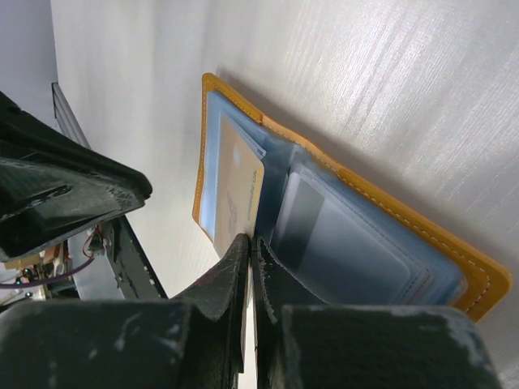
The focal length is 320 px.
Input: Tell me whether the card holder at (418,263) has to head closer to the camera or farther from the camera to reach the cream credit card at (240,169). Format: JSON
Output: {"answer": "farther"}
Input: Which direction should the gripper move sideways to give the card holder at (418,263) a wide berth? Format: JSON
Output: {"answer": "left"}
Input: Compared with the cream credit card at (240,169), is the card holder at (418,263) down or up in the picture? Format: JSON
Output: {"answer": "down"}
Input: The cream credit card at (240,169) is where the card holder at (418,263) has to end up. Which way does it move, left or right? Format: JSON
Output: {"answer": "left"}
